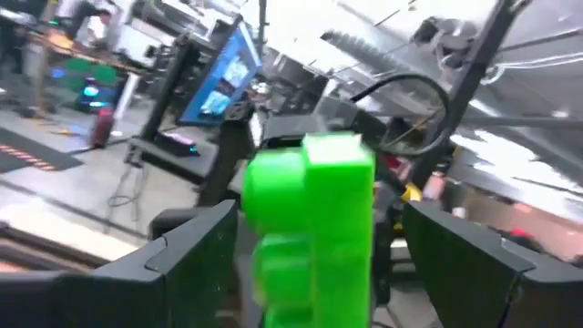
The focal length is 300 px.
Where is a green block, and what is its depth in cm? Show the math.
Pixel: (308, 182)
Edges: (256, 230), (372, 230)
Size in the image = 372 - 256 = 116 px
Real size ≈ 3.7 cm
Distance from the camera = focal length * real size / size in the image = 300 * 3.7 / 116 = 9.6 cm
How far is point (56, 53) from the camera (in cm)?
381.7
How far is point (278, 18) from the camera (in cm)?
434.7
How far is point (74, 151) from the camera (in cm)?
311.6
